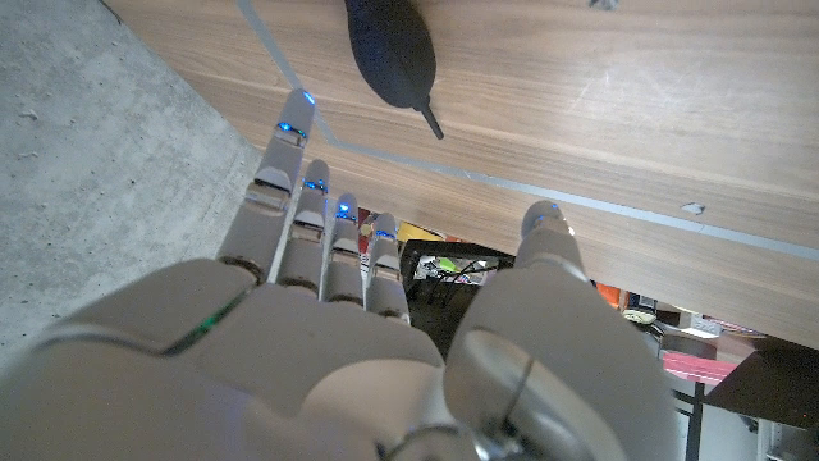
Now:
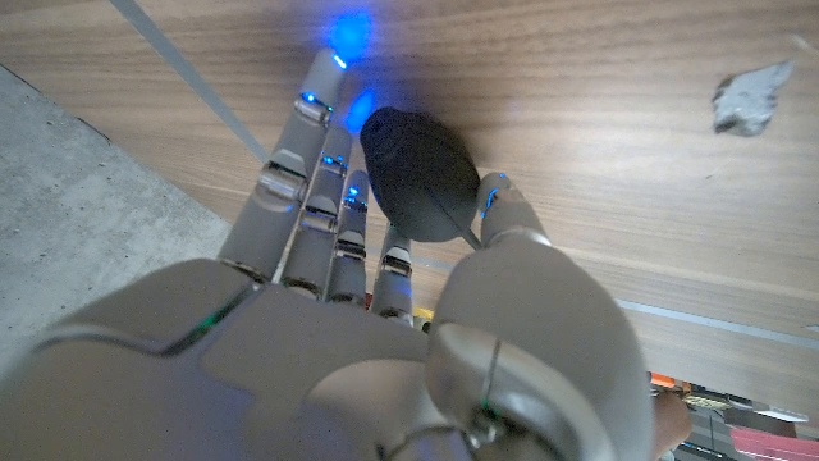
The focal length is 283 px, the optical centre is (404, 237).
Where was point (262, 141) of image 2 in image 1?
[266, 20]
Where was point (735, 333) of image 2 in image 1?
[640, 220]
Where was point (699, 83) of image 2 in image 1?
out of view
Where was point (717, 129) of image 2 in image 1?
[590, 3]
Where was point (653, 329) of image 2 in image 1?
[585, 224]
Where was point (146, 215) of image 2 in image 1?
[156, 102]
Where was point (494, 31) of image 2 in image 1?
out of view
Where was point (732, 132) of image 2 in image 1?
[598, 5]
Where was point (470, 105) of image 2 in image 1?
out of view
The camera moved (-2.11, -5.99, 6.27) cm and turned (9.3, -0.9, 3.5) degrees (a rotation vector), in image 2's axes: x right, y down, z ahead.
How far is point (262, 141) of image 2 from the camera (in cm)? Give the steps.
Match in image 1: (266, 20)
Lens distortion: small, but non-square pixels can throw off triangulation
Estimated depth ~ 21.5 cm
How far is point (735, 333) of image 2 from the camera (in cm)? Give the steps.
Match in image 1: (640, 220)
Lens distortion: small
Without the rotation = (640, 220) rotated by (-9.3, 0.9, -3.5) degrees = (647, 251)
Parallax in x = 647 - 735 = -88 px
Pixels from centre = 647 - 404 = 243 px
Depth = (focal length * move right - pixels from centre * move ahead) / parallax = (283 * (-2.11) - 243 * 6.27) / (-88) = (-597.13 - 1523.61) / (-88) = -2120.74 / (-88) = 24.1 cm
